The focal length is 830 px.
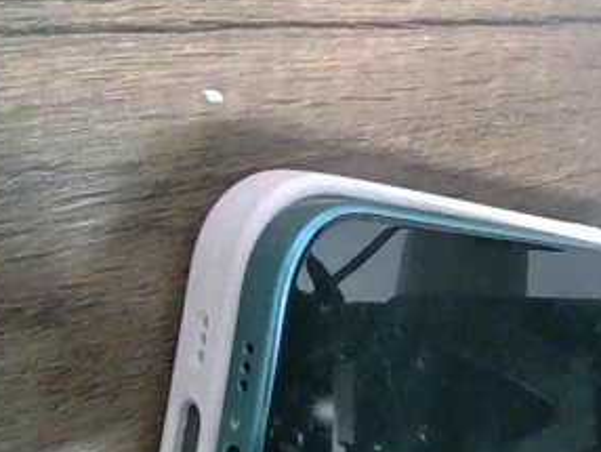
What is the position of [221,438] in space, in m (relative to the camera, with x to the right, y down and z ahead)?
(-0.010, 0.026, 0.102)

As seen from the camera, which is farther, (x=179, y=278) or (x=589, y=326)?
(x=589, y=326)

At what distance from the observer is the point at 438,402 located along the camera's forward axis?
0.120 m

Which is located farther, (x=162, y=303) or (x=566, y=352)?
(x=566, y=352)

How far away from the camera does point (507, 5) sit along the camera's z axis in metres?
0.148

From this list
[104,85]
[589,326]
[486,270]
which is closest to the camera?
[104,85]

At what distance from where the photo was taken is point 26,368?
100 mm

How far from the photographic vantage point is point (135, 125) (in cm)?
10.4

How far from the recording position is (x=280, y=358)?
0.099 m

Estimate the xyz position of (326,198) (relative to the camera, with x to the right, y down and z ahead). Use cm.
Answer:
(0.3, -0.4, 10.7)

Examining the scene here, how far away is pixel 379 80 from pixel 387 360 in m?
0.045

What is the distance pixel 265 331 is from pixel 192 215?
0.022 metres

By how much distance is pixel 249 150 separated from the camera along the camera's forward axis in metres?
0.116

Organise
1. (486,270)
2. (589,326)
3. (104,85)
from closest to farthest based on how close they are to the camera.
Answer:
1. (104,85)
2. (486,270)
3. (589,326)

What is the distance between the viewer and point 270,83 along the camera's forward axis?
116mm

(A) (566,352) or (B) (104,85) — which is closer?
(B) (104,85)

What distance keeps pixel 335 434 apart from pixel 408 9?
6.7 cm

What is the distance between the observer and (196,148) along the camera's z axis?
110 millimetres

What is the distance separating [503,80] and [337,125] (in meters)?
0.042

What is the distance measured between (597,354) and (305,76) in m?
0.077

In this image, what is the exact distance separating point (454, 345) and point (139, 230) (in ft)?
0.160

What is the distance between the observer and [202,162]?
0.365 ft

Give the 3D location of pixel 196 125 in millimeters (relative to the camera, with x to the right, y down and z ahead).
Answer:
(-14, -13, 109)
